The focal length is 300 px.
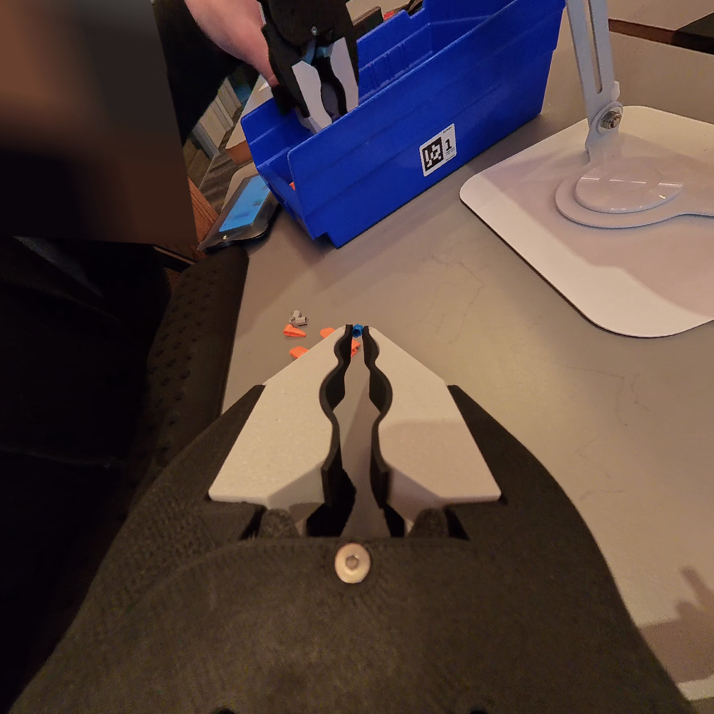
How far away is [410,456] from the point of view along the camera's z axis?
72 mm

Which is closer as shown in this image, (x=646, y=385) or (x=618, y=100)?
(x=646, y=385)

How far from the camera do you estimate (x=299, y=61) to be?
0.955ft

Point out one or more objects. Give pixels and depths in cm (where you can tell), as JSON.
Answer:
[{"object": "small blue pin", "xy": [357, 329]}, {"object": "grey table", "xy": [502, 386], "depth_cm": 18.1}, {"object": "grey connector", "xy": [298, 318], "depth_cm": 27.4}]

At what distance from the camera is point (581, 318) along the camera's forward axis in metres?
0.186

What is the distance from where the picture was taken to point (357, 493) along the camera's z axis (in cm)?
17.8

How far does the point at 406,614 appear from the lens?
4.4cm

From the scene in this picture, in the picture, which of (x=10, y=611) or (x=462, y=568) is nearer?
(x=462, y=568)

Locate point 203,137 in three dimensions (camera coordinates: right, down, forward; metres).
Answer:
(-1.805, -2.590, 3.533)

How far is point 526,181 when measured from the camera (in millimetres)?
267

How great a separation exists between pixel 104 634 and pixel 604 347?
22.5 cm

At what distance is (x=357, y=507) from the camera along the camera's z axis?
173 mm

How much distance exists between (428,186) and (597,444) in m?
0.284

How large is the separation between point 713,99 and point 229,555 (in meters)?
0.437

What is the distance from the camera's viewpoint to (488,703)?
37 millimetres

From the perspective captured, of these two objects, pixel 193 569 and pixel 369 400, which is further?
pixel 369 400

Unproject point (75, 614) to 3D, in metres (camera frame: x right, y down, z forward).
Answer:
(-0.168, 0.154, 0.179)

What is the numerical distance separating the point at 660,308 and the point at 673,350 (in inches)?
1.05
